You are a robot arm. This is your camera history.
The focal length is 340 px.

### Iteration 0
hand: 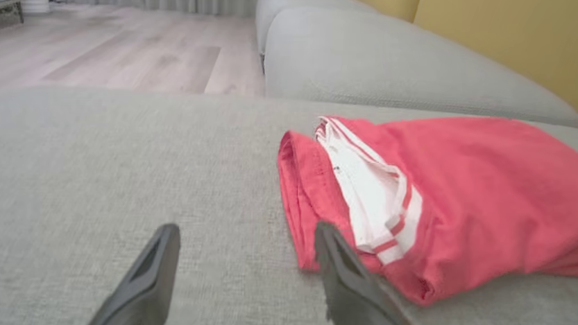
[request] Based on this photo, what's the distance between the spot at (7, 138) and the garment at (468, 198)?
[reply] Just about 34.6 cm.
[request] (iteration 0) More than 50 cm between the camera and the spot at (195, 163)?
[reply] No.
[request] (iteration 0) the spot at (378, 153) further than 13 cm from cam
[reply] Yes.

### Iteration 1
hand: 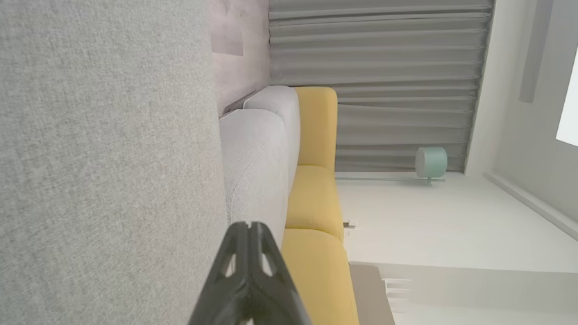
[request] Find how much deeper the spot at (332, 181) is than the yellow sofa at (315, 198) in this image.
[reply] 42.0 cm, approximately.
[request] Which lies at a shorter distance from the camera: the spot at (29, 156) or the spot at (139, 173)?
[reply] Looks like the spot at (29, 156).
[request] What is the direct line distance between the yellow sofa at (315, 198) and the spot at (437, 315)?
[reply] ~96.3 cm
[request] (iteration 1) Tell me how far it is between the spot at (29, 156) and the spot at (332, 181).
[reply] That's roughly 251.9 cm.
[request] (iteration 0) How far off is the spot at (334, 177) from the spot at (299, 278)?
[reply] Around 7.5 cm, point to point.
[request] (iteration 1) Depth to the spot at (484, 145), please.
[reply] Around 350.9 cm.
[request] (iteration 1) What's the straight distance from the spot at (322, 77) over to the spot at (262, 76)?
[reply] My estimate is 77.4 cm.
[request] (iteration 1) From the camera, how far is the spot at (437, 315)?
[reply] Somewhere near 193.2 cm.
